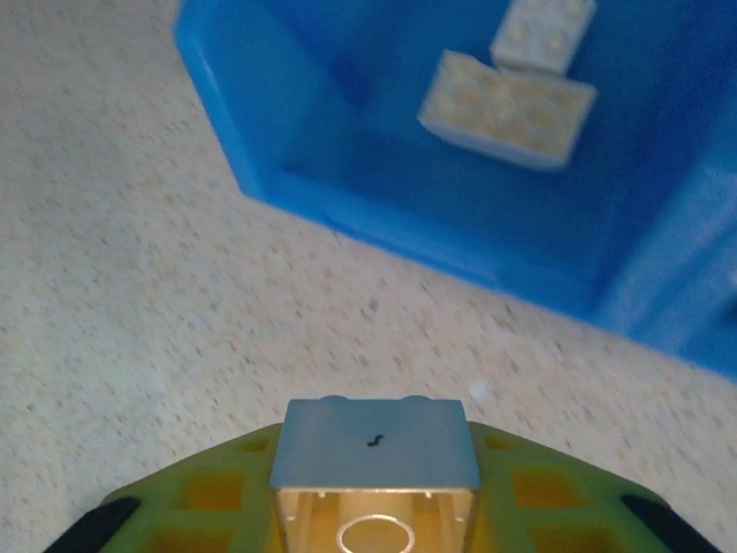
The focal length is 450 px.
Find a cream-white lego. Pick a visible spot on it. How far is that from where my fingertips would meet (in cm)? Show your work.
Where the fingertips would meet: pixel (376, 448), depth ≈ 9.3 cm
Cream-white lego: pixel (515, 118), depth ≈ 18.4 cm
Forward = object depth - fingertip depth = 18.4 - 9.3 = 9.1 cm
Right of the fingertips ≈ 5.8 cm
Down from the fingertips ≈ -10.2 cm
Total distance = √(forward² + right² + down²) = √(9.1² + 5.8² + (-10.2)²) = 14.8 cm
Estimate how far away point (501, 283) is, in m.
0.15
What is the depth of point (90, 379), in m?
0.28
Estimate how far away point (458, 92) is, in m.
0.19
